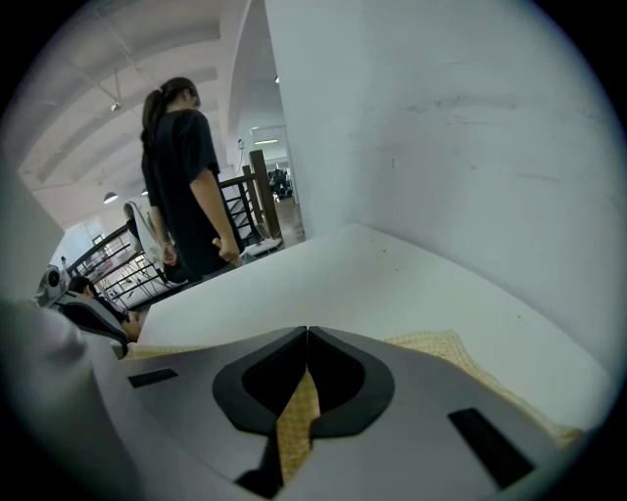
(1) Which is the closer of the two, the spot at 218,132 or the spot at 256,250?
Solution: spot at 256,250
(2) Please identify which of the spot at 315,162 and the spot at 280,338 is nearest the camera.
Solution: spot at 280,338
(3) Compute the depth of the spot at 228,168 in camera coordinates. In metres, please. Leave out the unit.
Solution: 3.61
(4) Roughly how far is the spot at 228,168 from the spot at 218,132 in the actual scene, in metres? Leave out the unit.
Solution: 1.07
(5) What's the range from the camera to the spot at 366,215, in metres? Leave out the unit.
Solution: 0.41
